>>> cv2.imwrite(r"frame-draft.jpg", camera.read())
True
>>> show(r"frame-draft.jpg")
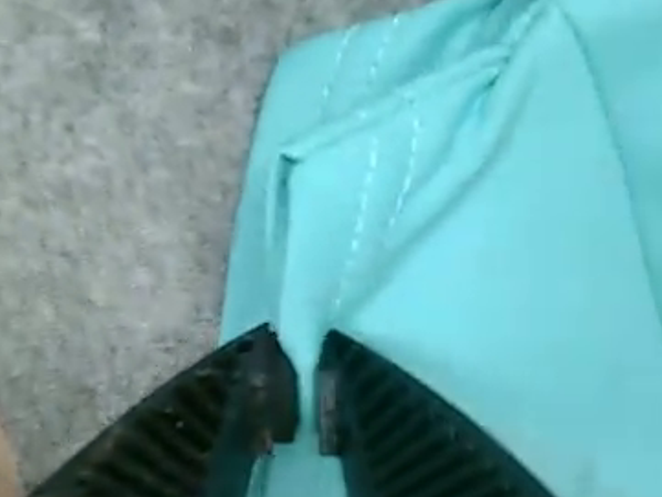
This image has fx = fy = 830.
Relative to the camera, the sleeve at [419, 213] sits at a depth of 5.2 inches.
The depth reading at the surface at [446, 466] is 3.9 inches.
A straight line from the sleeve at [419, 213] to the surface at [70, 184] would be 2.3 inches long.
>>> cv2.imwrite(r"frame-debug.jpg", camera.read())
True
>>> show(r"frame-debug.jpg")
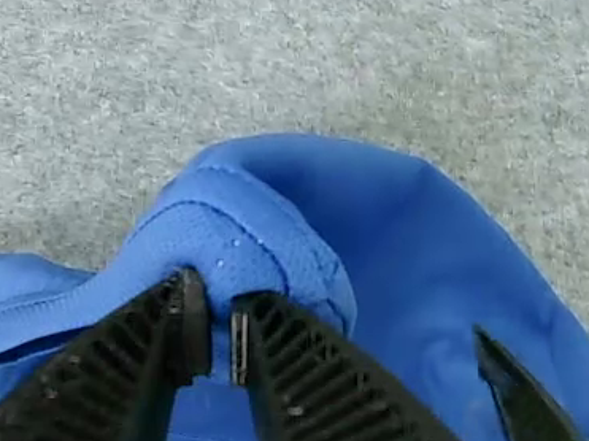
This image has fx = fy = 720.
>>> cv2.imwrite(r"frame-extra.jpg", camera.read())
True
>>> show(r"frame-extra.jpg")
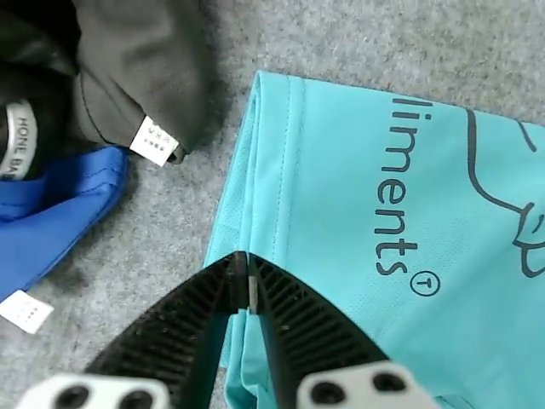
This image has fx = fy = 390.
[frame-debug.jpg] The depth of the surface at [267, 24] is 14.0 inches.
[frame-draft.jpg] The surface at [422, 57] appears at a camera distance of 4.9 inches.
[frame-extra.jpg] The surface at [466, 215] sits 6.6 inches from the camera.
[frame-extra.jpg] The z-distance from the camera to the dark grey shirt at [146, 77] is 5.4 inches.
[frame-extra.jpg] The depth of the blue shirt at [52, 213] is 6.1 inches.
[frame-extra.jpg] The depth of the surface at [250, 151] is 6.6 inches.
